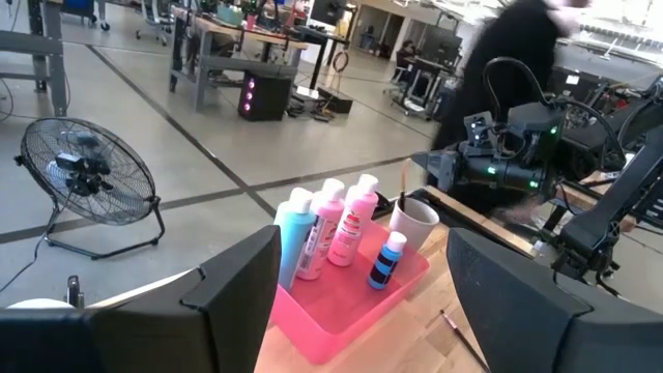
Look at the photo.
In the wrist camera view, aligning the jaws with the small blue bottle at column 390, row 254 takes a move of 0.076 m to the right and 0.218 m down.
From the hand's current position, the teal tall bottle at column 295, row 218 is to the left.
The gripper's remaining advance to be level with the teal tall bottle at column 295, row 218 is 0.279 m.
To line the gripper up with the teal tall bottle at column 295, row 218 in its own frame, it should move 0.058 m to the left and 0.119 m down.
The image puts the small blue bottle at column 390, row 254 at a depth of 0.523 m.
